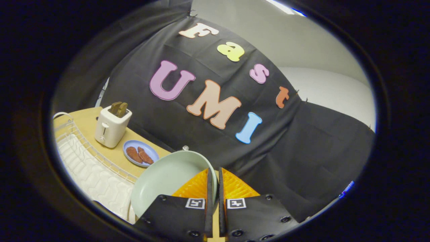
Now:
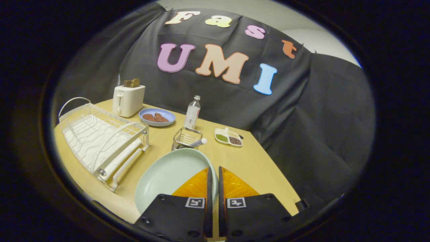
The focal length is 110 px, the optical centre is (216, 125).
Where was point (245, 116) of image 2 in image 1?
[221, 160]
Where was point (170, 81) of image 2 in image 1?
[157, 107]
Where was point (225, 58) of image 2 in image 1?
[219, 101]
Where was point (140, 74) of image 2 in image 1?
[129, 87]
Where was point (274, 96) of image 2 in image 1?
[251, 145]
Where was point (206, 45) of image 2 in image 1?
[206, 81]
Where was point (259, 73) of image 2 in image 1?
[245, 121]
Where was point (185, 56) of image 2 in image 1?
[182, 86]
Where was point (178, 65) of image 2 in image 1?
[171, 93]
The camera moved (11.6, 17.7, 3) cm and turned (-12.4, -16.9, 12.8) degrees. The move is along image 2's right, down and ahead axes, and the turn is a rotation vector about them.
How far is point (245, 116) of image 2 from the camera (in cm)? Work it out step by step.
In image 1: (221, 160)
Lens distortion: too large to triangulate
Depth ≈ 87.0 cm
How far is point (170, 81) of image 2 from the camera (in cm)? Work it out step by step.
In image 1: (157, 107)
Lens distortion: too large to triangulate
Depth ≈ 72.6 cm
